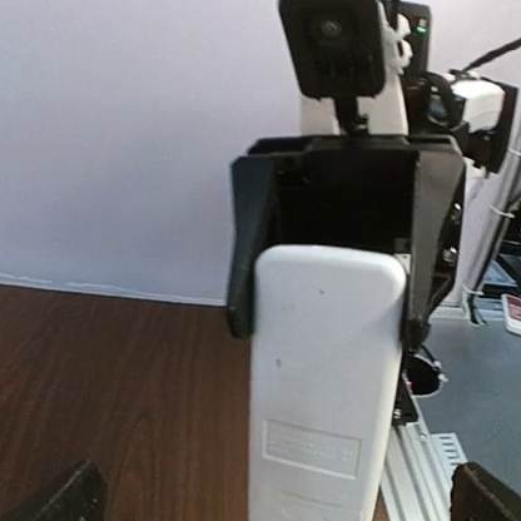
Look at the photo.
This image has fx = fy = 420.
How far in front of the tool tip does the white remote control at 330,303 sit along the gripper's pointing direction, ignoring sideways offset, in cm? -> Around 5.8 centimeters
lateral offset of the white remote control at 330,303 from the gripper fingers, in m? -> Right by 0.017 meters
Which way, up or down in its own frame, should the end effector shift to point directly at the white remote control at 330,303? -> Up
